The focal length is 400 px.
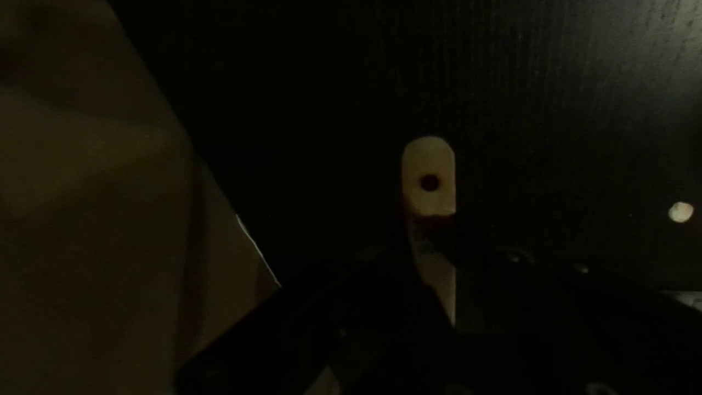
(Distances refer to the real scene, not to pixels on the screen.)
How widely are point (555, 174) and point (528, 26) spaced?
98 mm

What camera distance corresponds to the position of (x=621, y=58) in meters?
0.199

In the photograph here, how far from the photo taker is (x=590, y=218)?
272 millimetres

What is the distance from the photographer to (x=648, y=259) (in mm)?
291

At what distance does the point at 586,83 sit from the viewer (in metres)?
0.210

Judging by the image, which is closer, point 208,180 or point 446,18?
point 446,18

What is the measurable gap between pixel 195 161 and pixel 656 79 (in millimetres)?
274

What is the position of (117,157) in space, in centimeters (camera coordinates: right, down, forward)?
(-12.6, -2.2, 21.5)

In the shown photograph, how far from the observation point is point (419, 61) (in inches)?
8.47

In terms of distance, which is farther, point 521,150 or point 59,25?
point 521,150

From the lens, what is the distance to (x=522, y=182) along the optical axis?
0.852ft

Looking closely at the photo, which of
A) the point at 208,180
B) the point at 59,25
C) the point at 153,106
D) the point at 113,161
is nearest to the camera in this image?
the point at 59,25

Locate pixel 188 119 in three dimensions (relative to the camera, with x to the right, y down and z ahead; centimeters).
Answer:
(-10.8, -5.1, 26.2)

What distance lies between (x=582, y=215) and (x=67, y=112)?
0.304 meters

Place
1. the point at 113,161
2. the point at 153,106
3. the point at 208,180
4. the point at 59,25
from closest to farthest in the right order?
the point at 59,25 → the point at 113,161 → the point at 153,106 → the point at 208,180

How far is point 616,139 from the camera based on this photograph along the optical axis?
22.9 cm

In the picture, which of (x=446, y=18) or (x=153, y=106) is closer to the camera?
(x=446, y=18)

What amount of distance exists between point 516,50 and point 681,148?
11.5 centimetres

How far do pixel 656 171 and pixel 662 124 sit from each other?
0.034 metres

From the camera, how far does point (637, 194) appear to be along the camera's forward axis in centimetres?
25.3

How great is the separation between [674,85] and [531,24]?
0.269 ft

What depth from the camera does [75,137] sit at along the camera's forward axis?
0.631 ft

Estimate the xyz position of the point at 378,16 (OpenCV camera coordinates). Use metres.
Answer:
(0.012, -0.091, 0.202)
